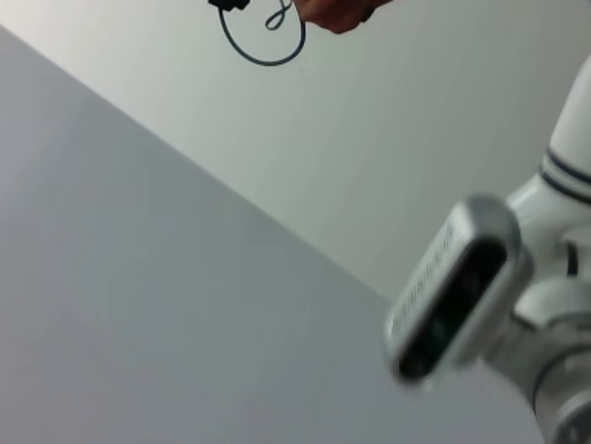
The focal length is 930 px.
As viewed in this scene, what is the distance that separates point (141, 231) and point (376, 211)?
6.307 ft

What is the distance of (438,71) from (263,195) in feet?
2.049

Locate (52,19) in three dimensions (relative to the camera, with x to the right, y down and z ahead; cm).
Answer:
(-77.5, -65.0, 293.5)

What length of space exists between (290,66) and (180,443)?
6.688 feet

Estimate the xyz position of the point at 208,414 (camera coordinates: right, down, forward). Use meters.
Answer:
(-0.081, 0.177, 0.866)

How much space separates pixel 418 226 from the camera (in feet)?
9.070

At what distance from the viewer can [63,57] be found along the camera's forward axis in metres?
2.905

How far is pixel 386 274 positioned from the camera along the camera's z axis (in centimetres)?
278.3

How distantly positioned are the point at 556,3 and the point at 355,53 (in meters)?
0.569

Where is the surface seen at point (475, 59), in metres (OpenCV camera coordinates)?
(0.511, -0.467, 2.718)

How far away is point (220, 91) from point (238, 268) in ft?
6.536

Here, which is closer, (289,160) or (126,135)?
(126,135)

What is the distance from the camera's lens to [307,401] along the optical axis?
86.4 cm

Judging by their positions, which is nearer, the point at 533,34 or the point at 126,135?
the point at 126,135

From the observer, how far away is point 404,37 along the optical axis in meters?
2.740

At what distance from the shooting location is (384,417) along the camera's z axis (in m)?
0.859

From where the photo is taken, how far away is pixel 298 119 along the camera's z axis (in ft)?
9.137

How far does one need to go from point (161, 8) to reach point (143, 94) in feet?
0.895

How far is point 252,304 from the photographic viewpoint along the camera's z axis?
0.878m

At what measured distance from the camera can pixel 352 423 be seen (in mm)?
859
